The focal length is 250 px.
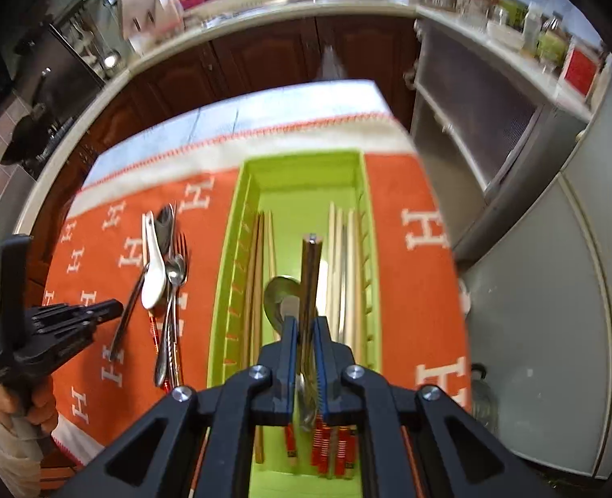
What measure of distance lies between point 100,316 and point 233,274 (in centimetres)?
15.3

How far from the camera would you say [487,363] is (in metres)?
0.512

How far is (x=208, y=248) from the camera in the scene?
0.249 meters

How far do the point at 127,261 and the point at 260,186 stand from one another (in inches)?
7.90

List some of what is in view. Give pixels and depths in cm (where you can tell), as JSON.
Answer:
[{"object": "spoon", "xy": [279, 300]}, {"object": "green tray", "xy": [303, 171], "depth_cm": 24.6}, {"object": "metal utensil handle", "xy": [310, 272]}]

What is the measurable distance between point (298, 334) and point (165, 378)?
173mm

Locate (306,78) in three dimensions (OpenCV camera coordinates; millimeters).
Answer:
(2, -644, 774)

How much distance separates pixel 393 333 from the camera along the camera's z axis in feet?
0.615

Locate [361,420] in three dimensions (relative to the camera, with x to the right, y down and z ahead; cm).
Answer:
(1.8, 5.3, 6.3)

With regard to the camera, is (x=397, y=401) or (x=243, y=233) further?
(x=243, y=233)

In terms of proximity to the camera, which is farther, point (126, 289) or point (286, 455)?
point (126, 289)

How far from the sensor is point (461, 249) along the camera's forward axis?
69.1cm

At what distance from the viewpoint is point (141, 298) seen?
0.236m

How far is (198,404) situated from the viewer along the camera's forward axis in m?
0.065

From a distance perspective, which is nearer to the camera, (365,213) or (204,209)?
(365,213)

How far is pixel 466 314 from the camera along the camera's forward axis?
0.658 meters

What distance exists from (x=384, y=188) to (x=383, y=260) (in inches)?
3.35

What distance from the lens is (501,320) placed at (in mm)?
472
